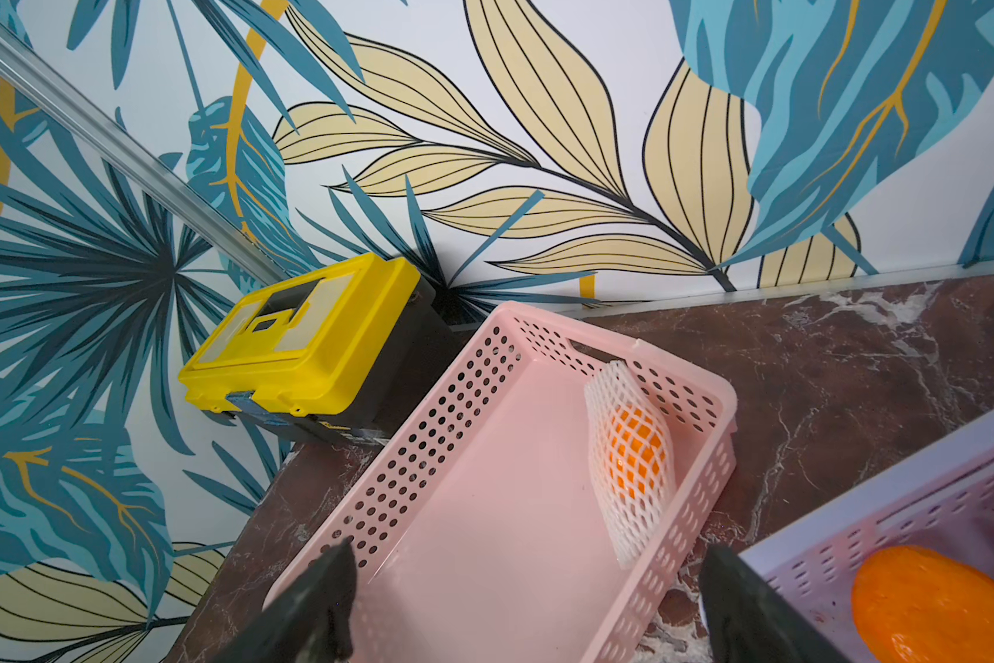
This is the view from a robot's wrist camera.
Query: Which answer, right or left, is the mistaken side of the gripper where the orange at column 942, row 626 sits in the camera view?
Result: Left
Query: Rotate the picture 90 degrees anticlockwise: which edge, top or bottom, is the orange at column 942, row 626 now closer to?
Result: Top
